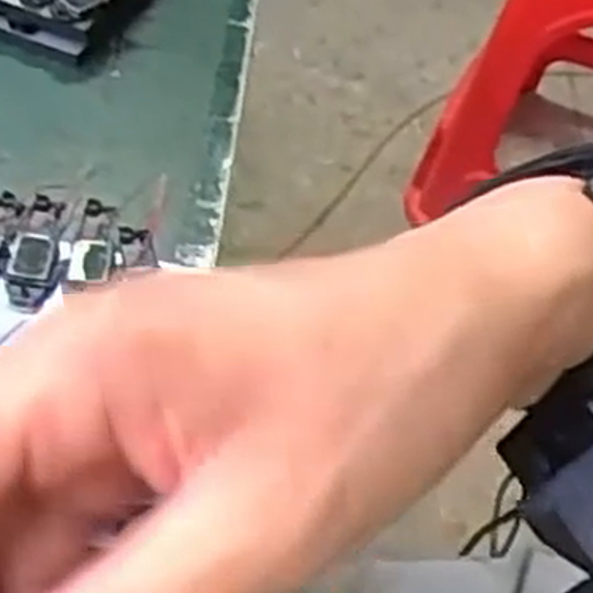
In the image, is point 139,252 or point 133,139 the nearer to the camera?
point 139,252

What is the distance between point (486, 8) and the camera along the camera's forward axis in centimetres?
170.9

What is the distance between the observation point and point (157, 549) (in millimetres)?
183

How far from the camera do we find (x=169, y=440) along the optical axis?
0.621 ft

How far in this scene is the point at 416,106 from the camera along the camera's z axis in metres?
1.53

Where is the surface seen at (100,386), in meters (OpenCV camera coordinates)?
(-0.032, 0.015, 0.180)

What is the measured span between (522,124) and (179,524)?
4.751ft

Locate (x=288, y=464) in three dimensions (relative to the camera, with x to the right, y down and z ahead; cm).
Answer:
(-0.2, 2.7, 18.5)

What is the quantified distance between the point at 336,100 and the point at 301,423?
4.542 ft

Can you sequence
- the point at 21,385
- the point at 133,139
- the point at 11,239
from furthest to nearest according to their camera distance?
the point at 133,139, the point at 11,239, the point at 21,385

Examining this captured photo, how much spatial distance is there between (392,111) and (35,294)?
120.4 centimetres

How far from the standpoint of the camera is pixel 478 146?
4.297 feet

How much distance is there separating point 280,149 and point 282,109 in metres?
0.08

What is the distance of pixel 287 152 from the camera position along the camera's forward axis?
1.43 meters

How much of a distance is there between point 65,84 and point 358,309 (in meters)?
0.26

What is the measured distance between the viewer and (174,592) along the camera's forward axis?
17.9cm

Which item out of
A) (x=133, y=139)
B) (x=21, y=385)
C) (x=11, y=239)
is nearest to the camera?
(x=21, y=385)

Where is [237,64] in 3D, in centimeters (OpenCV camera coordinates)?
(-2.4, -9.6, 45.0)

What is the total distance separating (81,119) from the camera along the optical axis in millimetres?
416

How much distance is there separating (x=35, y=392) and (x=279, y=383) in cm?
4.0

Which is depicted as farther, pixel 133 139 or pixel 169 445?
pixel 133 139

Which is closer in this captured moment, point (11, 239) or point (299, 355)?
point (299, 355)

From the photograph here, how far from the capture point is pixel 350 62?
1588 millimetres
